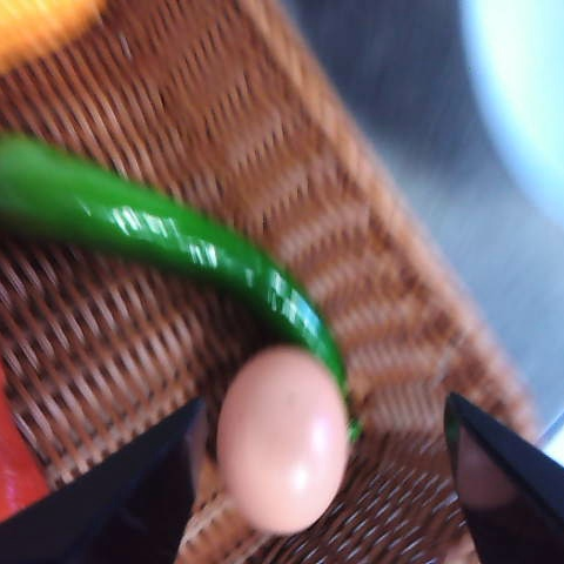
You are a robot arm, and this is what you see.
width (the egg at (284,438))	4.4 centimeters
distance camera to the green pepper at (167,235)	17.4 centimeters
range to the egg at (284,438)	16.6 centimeters
